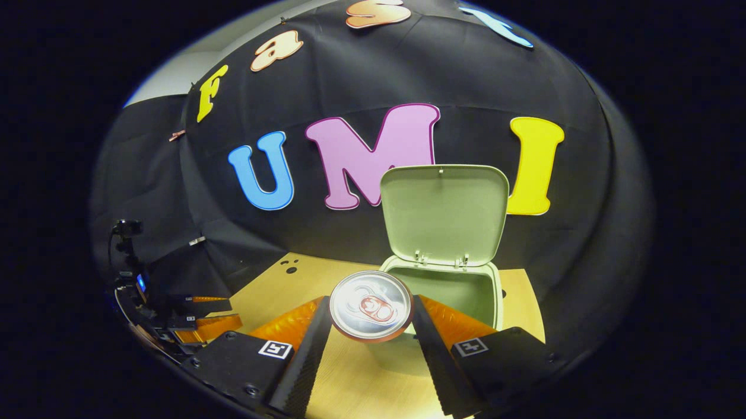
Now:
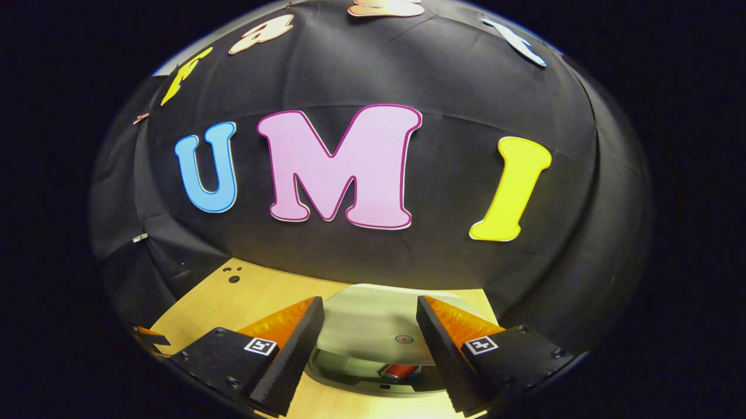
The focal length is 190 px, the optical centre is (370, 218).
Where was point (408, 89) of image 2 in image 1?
[423, 88]
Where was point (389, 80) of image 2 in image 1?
[406, 83]
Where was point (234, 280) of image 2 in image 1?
[291, 271]
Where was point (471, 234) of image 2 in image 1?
[505, 211]
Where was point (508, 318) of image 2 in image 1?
[549, 302]
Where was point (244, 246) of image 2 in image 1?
[300, 238]
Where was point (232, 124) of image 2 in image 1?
[282, 133]
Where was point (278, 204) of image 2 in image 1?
[331, 196]
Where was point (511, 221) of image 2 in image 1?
[539, 195]
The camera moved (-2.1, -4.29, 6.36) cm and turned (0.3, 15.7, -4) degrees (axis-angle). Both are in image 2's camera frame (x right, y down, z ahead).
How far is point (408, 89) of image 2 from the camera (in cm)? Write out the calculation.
In image 1: (423, 88)
Lens distortion: too large to triangulate
Depth by eye ≈ 26.5 cm
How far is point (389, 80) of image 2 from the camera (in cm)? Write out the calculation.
In image 1: (406, 83)
Lens distortion: too large to triangulate
Depth by eye ≈ 25.9 cm
